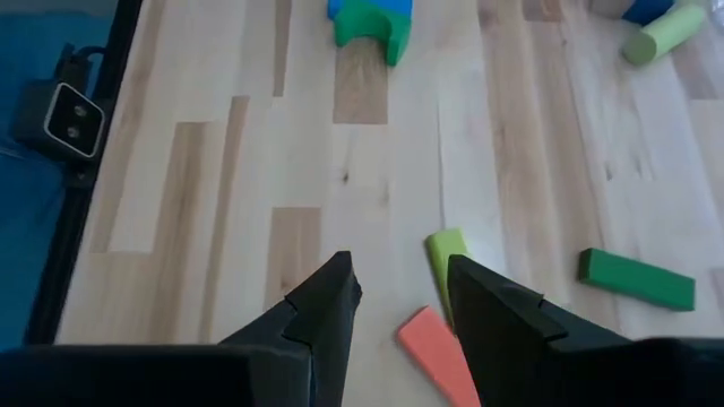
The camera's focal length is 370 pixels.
1. depth from camera for pixel (295, 213)
Give it in cm.
28.2 cm
2. i need the depth for pixel (350, 249)
Give it in cm.
27.4 cm
3. How far does the light green bar at (446, 244) lie from the point of view of this shot? Give it in cm.
26.2 cm
4. For this image, determine the depth of the dark green bar at (636, 280). Give it in cm.
25.6 cm
5. Let me know the depth of pixel (15, 208). Give it in cm.
29.2 cm
